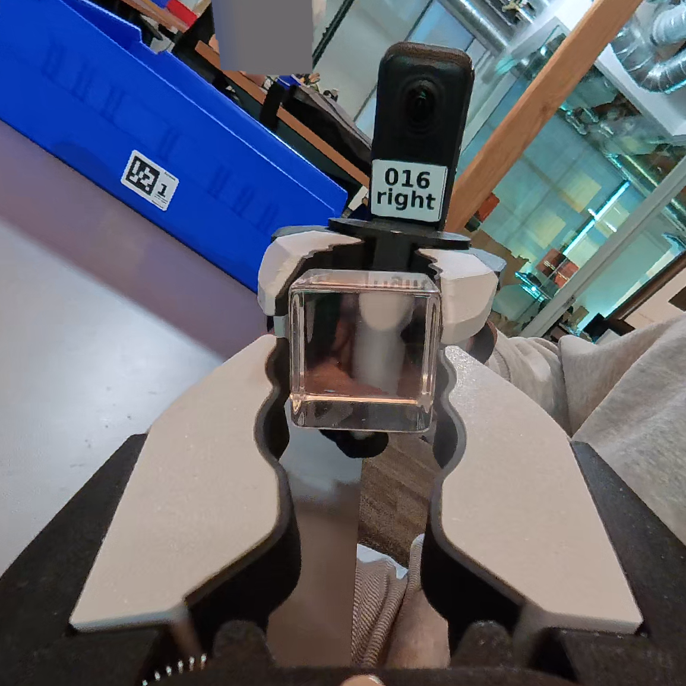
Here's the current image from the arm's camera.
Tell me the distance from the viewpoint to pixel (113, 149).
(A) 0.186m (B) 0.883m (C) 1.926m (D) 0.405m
D
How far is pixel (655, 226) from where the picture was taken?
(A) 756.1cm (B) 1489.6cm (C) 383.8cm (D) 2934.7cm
C
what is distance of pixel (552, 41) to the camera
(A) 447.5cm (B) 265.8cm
A
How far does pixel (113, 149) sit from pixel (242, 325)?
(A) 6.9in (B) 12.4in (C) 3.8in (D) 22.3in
A
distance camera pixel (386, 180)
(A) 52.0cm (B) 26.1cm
B
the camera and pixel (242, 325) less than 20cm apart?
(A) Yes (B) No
B
